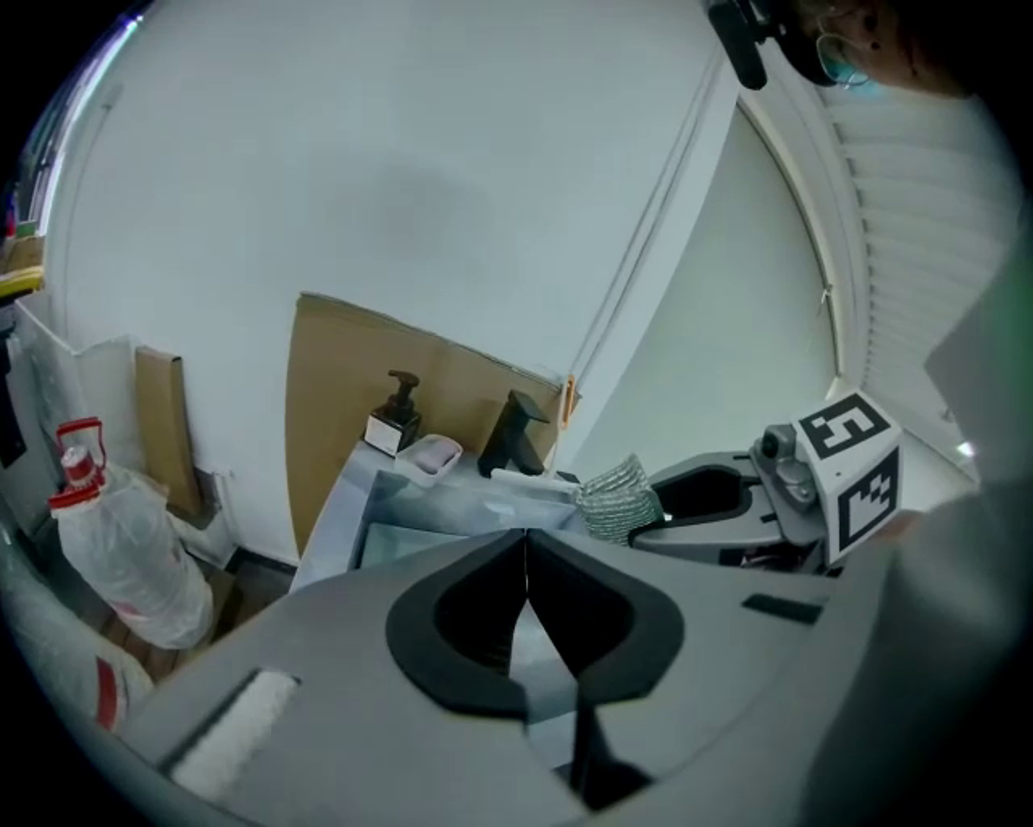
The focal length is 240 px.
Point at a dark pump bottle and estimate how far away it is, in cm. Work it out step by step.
Pixel: (399, 414)
Edge pixels: (380, 405), (419, 422)
Apparent size = √((419 − 380)² + (422 − 405)²) = 43 px
Real size ≈ 7.1 cm
Depth = focal length × real size / apparent size = 240 × 7.1 / 43 = 39.6 cm
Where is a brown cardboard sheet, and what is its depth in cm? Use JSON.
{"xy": [346, 349], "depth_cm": 39.7}
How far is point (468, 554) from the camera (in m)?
0.08
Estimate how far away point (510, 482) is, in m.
0.47
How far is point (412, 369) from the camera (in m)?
0.44
